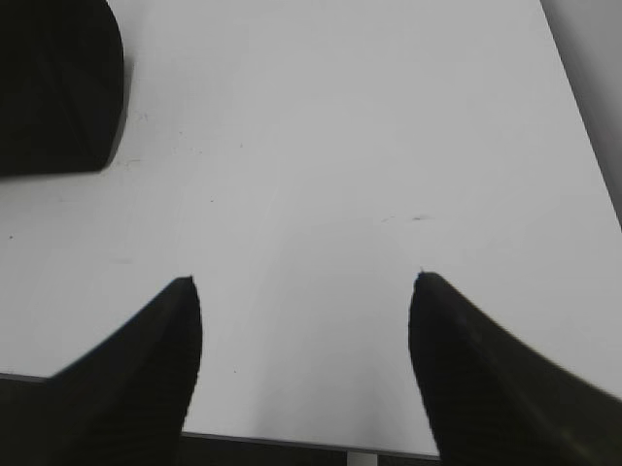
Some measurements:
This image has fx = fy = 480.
Prompt: In the wrist cam, what up/down offset separates the end effector's pointing axis from the bag at (53, 86)? Tell me briefly.
Response: Move 0.018 m up.

Prompt: how far forward along the tool axis is the bag at (53, 86) relative to the finger tips
Tell me briefly.
Response: 0.238 m from the fingertips.

Prompt: Align with the bag at (53, 86): left or right? Tell me briefly.
Response: Left, as far as I can tell.

